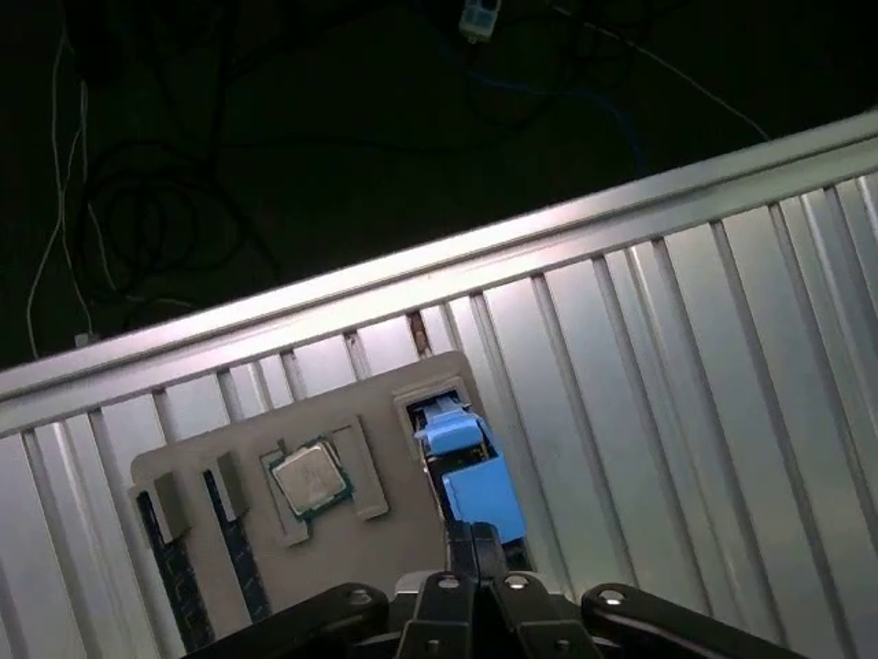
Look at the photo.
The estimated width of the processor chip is 34mm.
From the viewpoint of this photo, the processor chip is 303mm away.
